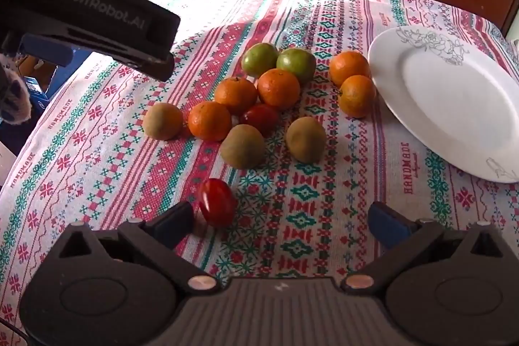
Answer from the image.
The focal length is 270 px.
**In 'the green fruit seen at (261,57) is ___ the camera than the red cherry tomato seen at (217,200)', which phrase, farther from or closer to, would make the sentence right?**
farther from

**Which of the green fruit seen at (261,57) or the red cherry tomato seen at (217,200) would a wiper moving upward from the image's bottom border reach sooner?**
the red cherry tomato

